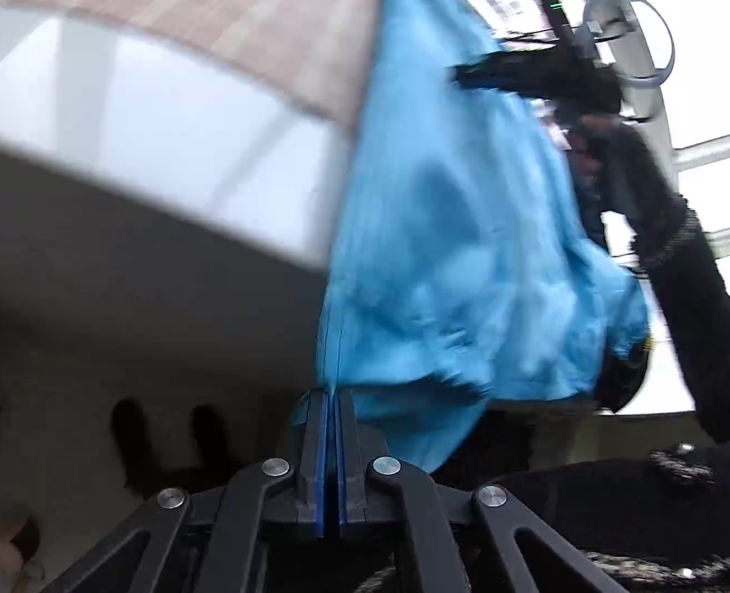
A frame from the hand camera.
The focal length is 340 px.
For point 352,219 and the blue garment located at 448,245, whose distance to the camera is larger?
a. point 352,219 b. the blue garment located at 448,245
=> b
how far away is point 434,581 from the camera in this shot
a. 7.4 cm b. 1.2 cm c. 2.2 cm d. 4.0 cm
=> d
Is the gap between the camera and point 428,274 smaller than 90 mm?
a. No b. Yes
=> a
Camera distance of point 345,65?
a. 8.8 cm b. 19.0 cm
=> b
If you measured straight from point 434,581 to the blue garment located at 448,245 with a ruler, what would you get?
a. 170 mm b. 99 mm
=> a
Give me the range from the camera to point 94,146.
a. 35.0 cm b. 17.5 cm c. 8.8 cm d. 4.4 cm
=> c
